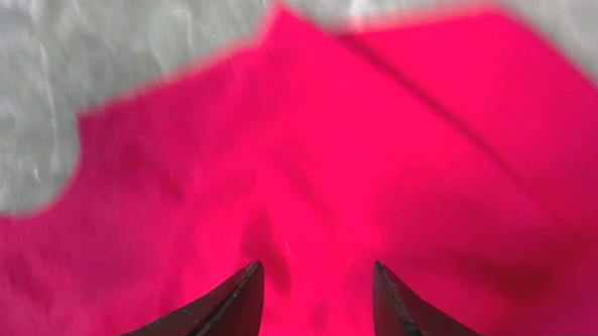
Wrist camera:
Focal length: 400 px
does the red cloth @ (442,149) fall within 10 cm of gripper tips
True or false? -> True
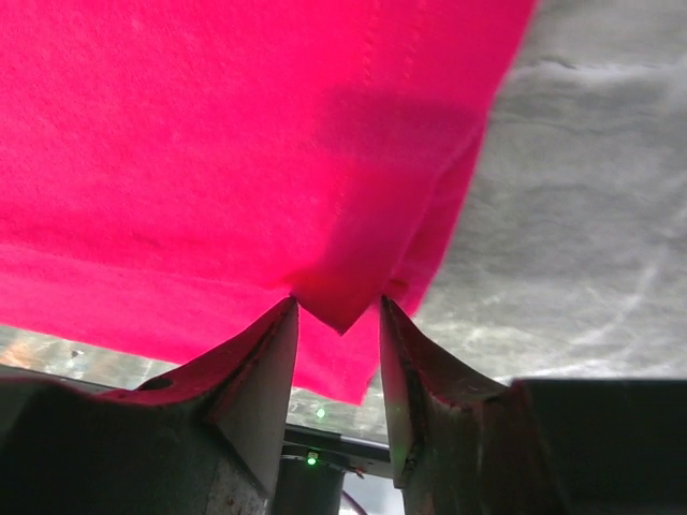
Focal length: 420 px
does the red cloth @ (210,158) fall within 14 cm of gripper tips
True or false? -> True
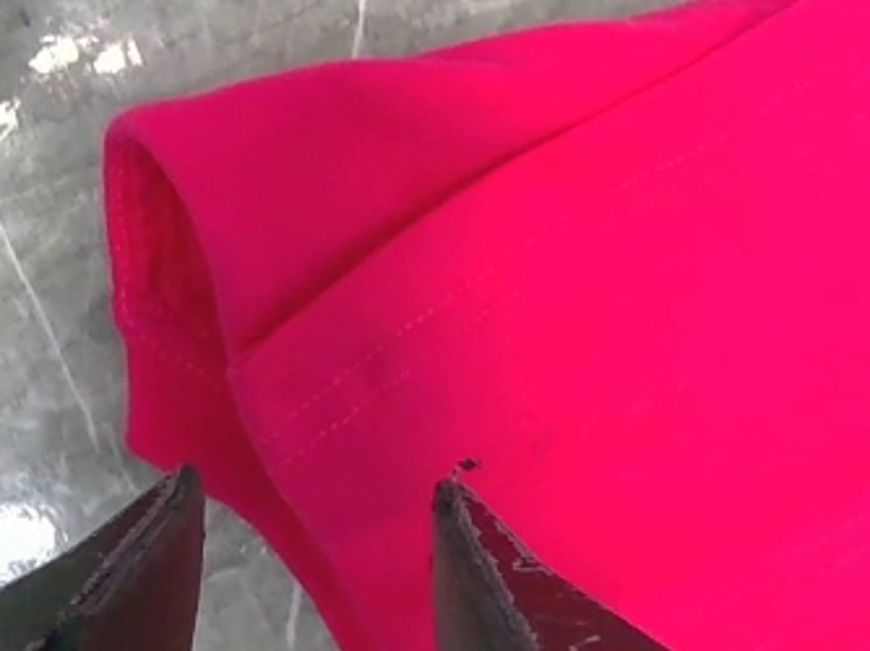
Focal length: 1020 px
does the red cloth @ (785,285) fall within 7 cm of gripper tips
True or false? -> False
